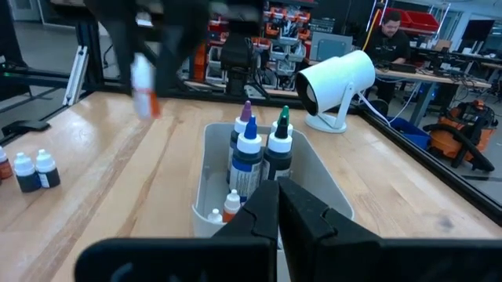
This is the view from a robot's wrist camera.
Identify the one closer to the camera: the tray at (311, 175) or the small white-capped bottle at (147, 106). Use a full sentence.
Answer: Between the small white-capped bottle at (147, 106) and the tray at (311, 175), the nearer to the camera turns out to be the small white-capped bottle.
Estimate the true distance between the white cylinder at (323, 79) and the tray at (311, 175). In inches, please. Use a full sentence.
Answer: The straight-line distance between the white cylinder at (323, 79) and the tray at (311, 175) is 11.4 inches.
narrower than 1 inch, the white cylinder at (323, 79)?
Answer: nope
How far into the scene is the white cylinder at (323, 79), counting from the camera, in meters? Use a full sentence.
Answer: Looking through the camera, the white cylinder at (323, 79) is about 0.537 meters away.
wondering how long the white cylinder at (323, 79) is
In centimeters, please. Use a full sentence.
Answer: The estimate for the length of the white cylinder at (323, 79) is 17.1 centimeters.
